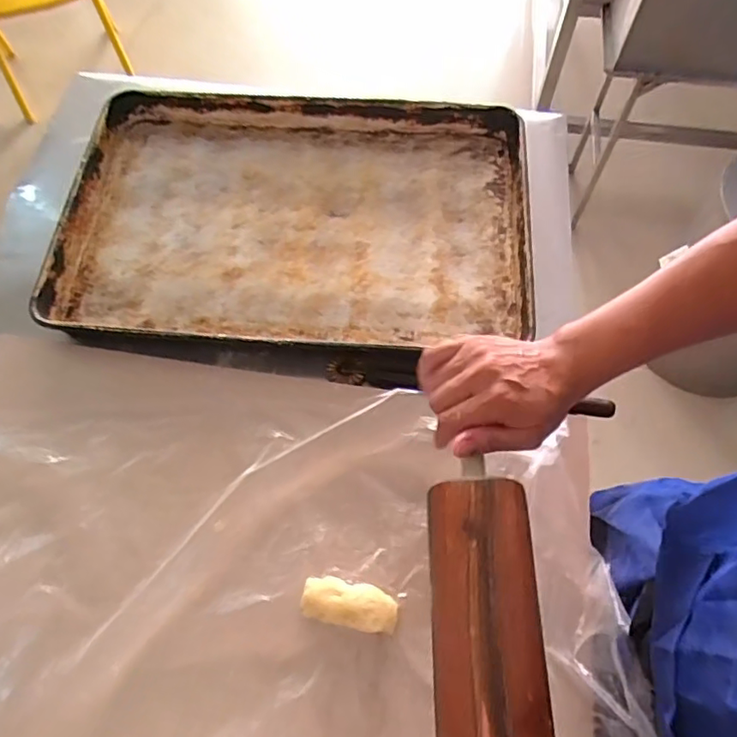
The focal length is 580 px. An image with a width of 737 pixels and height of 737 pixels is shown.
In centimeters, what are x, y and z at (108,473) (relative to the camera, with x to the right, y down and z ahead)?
(-28.8, 11.6, 64.6)

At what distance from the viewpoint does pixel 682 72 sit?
1365mm

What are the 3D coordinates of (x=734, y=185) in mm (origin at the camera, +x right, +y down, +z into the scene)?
(824, -412, 1310)

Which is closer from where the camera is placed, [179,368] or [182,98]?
[179,368]

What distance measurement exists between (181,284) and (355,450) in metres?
0.334

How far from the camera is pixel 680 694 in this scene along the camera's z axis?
37.2 centimetres

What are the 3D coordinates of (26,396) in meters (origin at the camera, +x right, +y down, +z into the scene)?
(-0.399, 0.033, 0.681)

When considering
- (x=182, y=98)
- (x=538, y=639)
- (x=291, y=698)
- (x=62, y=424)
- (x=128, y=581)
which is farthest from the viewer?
(x=182, y=98)

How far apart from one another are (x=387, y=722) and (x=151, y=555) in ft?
0.942

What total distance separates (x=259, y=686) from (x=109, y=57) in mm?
2370

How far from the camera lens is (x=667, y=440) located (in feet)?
5.303

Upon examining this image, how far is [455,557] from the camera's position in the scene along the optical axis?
1.387 ft

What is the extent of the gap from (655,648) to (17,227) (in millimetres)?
881

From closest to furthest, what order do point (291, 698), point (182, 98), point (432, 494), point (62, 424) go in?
point (432, 494), point (291, 698), point (62, 424), point (182, 98)

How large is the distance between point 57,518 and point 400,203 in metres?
0.585

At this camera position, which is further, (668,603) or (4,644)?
(4,644)

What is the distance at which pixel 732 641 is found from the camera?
35.1 cm

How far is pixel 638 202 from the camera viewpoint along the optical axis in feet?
5.912

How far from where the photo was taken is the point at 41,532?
611 millimetres

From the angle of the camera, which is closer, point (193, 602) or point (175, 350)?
point (193, 602)

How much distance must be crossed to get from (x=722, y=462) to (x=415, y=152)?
1291mm

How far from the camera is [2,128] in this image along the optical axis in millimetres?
2080

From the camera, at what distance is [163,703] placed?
1.748ft
